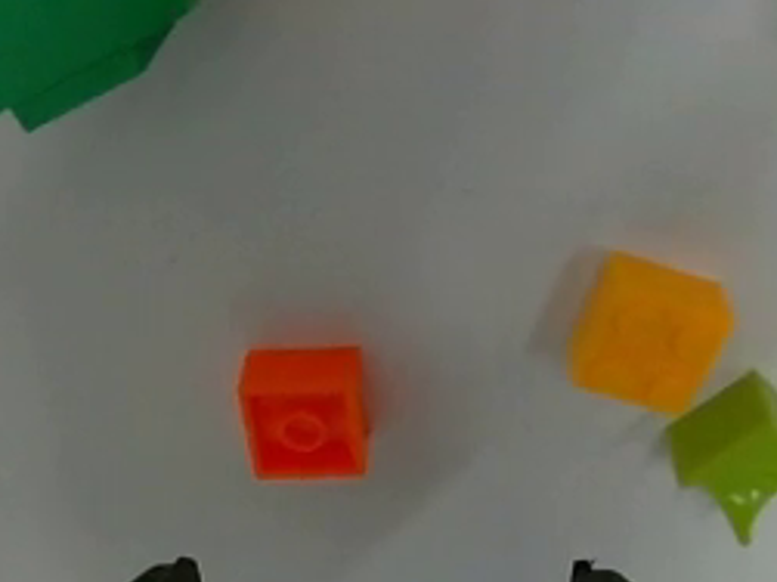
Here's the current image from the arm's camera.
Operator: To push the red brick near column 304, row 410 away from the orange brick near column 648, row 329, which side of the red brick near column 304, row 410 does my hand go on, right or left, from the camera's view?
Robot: Right.
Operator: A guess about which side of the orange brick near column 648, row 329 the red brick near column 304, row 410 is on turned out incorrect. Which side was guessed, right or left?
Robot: Right.
